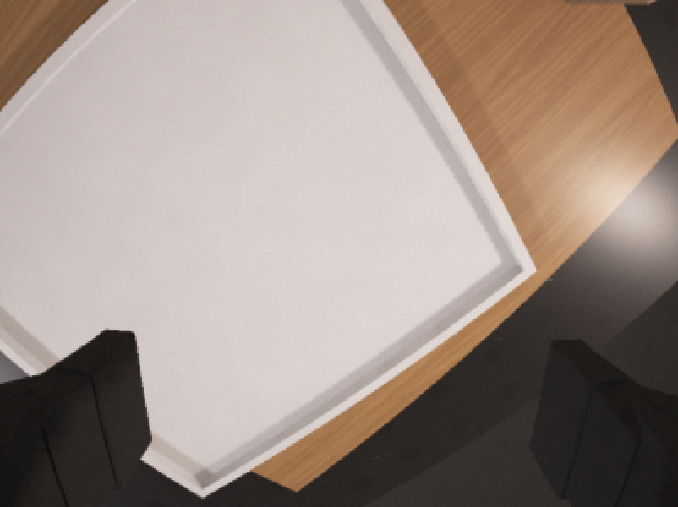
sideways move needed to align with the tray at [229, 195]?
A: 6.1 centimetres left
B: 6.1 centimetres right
A: 6.1 centimetres left
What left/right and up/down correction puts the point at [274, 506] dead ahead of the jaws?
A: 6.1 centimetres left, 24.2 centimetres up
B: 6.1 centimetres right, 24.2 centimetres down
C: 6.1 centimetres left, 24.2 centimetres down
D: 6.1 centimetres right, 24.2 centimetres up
C: 6.1 centimetres left, 24.2 centimetres down
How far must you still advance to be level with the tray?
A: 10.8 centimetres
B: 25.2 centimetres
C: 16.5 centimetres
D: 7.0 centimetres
C: 16.5 centimetres
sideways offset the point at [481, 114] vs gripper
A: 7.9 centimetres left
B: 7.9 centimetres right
B: 7.9 centimetres right
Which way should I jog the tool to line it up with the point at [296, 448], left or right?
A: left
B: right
A: left
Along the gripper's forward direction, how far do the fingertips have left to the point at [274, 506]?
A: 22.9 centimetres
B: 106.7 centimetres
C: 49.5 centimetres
A: 22.9 centimetres
